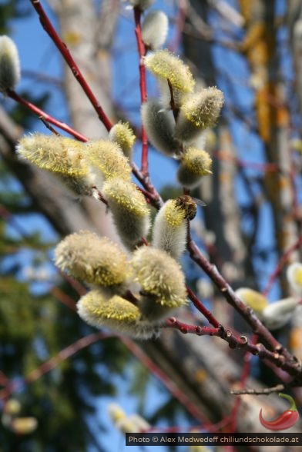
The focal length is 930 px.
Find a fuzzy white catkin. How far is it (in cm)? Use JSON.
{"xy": [170, 229], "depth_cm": 47.5}
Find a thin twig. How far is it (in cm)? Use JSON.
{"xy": [142, 84], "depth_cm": 57.1}
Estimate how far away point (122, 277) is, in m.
0.432
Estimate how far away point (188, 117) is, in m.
0.509
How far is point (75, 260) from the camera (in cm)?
42.5
